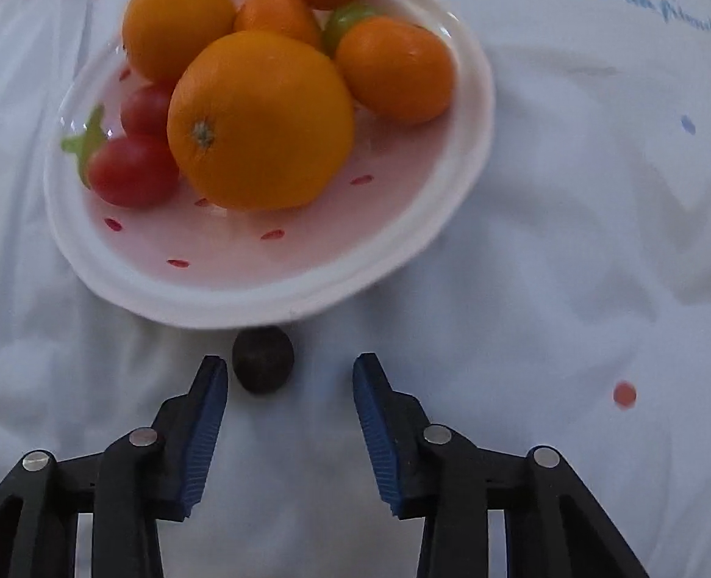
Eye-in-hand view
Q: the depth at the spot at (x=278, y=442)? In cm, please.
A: Roughly 12.0 centimetres
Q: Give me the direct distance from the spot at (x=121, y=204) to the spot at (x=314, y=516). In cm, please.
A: Roughly 14.0 centimetres
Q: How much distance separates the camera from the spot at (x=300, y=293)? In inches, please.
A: Roughly 4.2 inches
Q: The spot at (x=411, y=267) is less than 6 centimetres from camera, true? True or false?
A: False
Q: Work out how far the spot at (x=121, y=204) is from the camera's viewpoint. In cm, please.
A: Roughly 12.8 centimetres
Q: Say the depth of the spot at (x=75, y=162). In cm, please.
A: Roughly 13.1 centimetres
